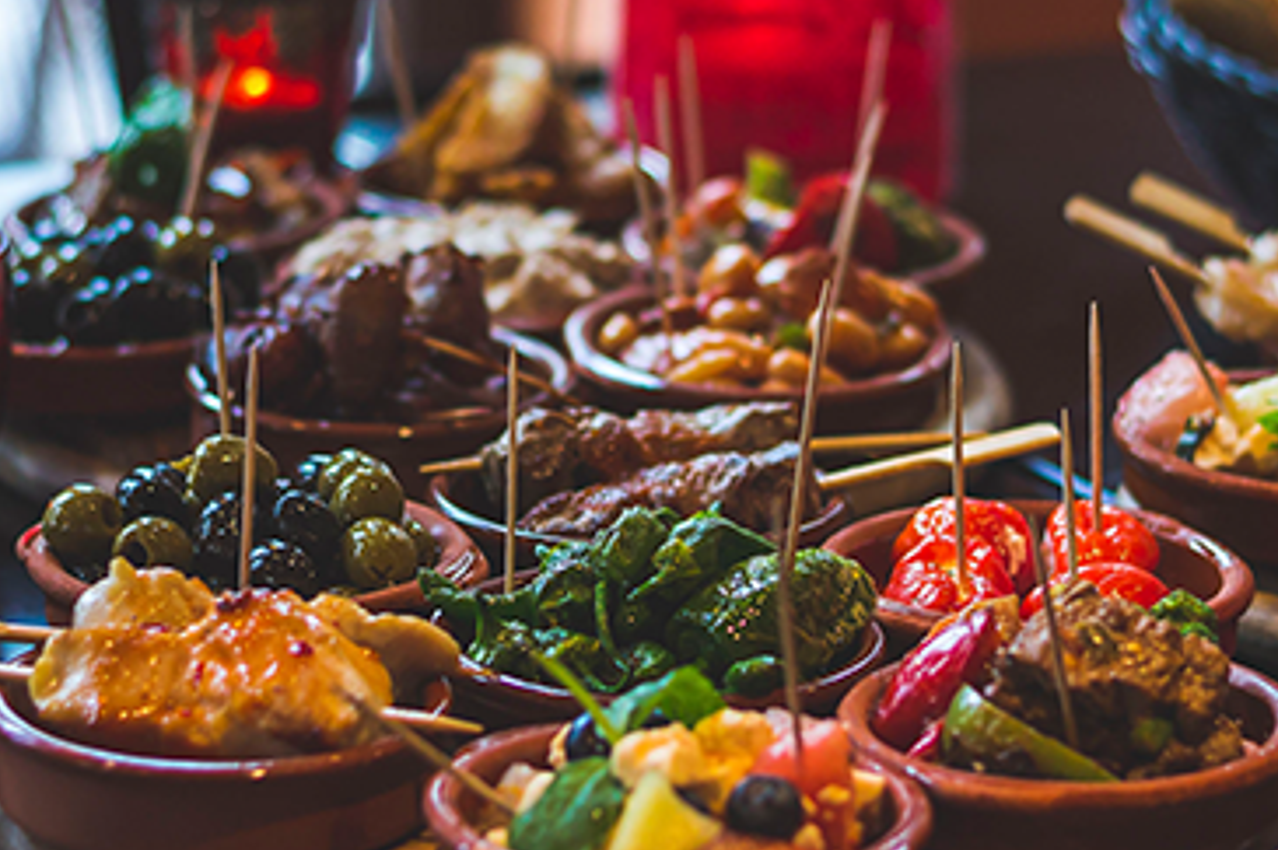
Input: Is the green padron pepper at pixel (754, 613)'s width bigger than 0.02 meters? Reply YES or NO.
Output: YES
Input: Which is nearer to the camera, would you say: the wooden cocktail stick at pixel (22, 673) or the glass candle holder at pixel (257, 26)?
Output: The wooden cocktail stick
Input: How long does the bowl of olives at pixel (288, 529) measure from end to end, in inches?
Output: 4.6 inches
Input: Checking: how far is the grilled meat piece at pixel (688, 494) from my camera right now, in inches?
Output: 37.3 inches
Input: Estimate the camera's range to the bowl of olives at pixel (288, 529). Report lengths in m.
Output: 0.904 meters
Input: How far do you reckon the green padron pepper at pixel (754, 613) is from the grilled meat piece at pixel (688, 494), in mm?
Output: 88 millimeters
